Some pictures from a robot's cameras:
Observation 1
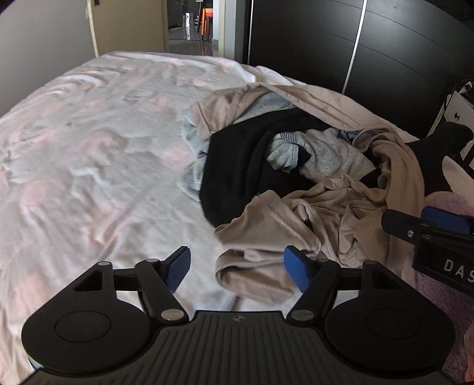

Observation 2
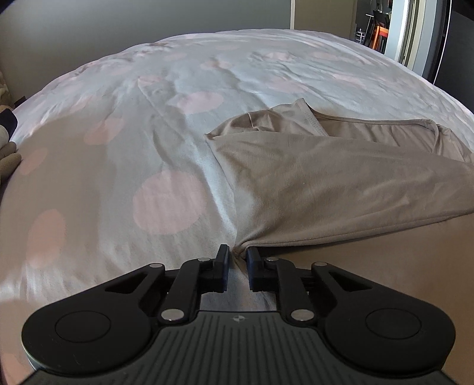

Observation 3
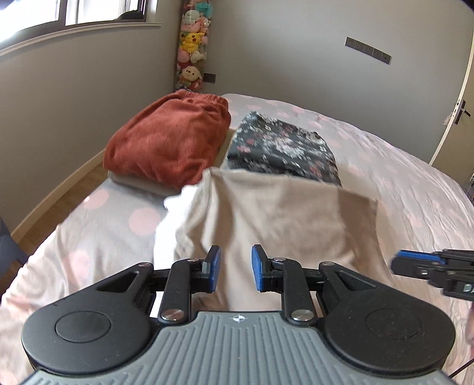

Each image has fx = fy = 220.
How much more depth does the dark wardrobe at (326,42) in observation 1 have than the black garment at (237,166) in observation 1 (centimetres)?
82.1
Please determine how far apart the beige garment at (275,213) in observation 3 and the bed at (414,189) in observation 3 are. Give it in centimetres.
89.4
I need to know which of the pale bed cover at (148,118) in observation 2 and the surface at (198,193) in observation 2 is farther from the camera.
pale bed cover at (148,118) in observation 2
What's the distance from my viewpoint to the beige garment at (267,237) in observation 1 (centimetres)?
17.8
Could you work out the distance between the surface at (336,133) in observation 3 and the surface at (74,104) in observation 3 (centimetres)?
143.7
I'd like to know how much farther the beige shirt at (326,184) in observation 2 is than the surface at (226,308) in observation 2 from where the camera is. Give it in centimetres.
5.6
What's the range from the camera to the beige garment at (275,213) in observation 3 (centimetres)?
24.3
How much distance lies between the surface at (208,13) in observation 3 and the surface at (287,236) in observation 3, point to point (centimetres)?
197.7
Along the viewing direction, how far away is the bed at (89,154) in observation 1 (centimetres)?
30.5
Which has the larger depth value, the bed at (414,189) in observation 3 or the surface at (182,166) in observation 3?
bed at (414,189) in observation 3
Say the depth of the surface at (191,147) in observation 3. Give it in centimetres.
42.4
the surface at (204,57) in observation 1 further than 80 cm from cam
no
